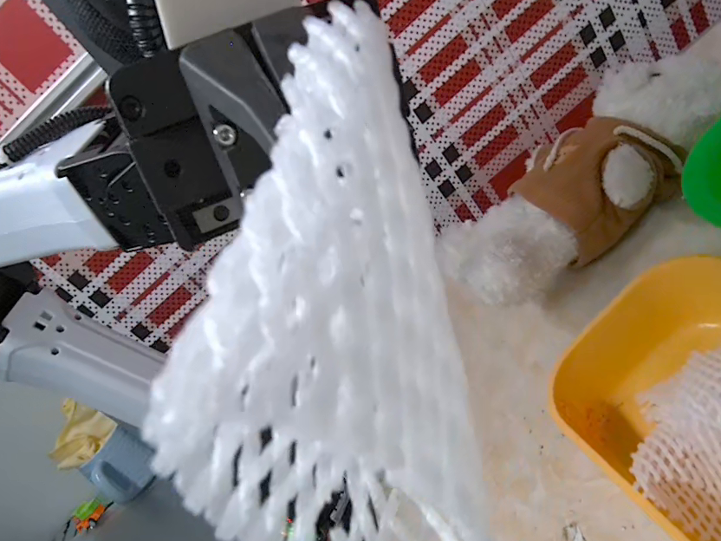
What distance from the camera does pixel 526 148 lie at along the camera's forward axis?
0.82m

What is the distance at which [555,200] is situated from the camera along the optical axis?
543 millimetres

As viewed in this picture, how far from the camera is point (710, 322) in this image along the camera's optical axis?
17.37 inches

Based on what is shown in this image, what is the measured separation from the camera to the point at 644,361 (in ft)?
1.49

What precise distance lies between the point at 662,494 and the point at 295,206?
0.33 metres

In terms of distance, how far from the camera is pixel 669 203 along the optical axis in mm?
562

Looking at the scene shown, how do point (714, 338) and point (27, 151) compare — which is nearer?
point (27, 151)

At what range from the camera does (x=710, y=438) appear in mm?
325

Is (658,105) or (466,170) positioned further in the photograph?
(466,170)

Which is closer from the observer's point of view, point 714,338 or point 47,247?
point 47,247

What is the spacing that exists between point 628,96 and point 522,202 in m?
0.13

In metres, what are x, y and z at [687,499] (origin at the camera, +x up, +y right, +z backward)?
(-0.124, 0.190, -0.324)

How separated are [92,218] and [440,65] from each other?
1.741 ft

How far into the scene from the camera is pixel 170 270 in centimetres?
79.5

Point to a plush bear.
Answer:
(520, 248)

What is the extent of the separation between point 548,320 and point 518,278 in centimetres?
8.6

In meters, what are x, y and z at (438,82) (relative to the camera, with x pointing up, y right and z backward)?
(0.223, 0.103, -0.757)

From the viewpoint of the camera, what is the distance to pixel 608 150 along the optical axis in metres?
0.53
